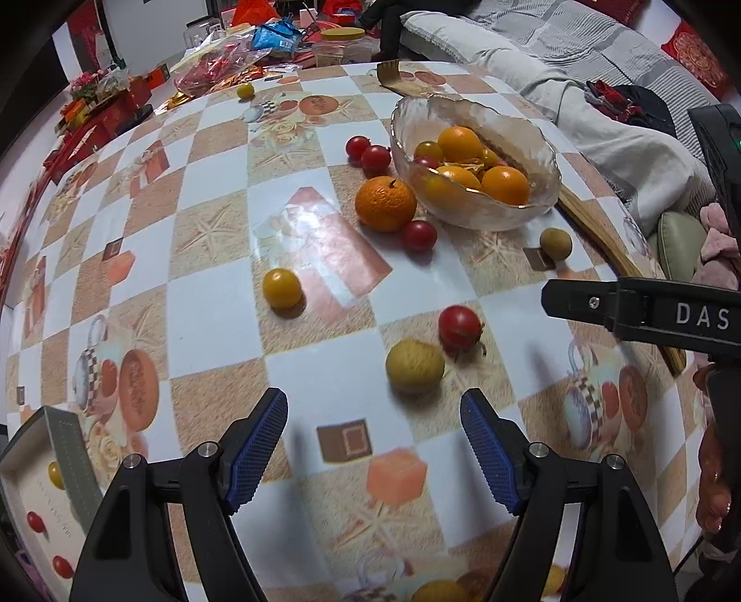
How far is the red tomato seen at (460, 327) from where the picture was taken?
The red tomato seen at (460, 327) sits about 0.139 m away.

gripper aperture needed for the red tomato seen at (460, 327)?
That'd be about 0.024 m.

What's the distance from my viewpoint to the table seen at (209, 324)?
Somewhere near 0.149 m.

